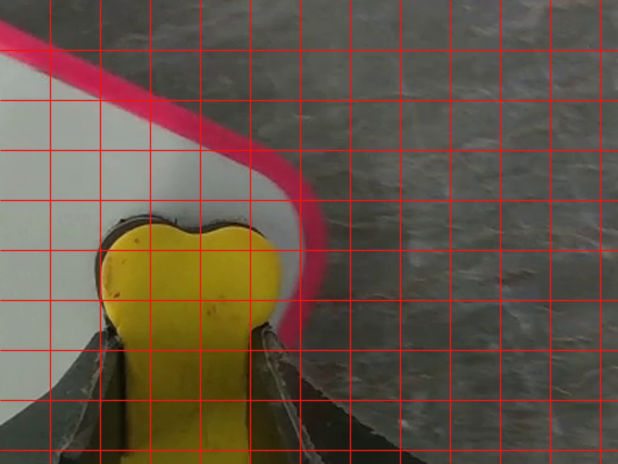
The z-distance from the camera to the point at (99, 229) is 148 mm.
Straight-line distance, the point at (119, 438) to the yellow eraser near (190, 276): 35 mm.
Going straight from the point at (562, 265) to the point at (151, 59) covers 130 mm.
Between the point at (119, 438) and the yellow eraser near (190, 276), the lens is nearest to the point at (119, 438).
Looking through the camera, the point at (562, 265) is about 173 mm away.
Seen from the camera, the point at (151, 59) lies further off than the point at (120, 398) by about 99 mm.
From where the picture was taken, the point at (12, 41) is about 136 mm away.
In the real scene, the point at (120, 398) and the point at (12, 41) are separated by 76 mm, point to point.
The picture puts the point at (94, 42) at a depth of 222 mm.
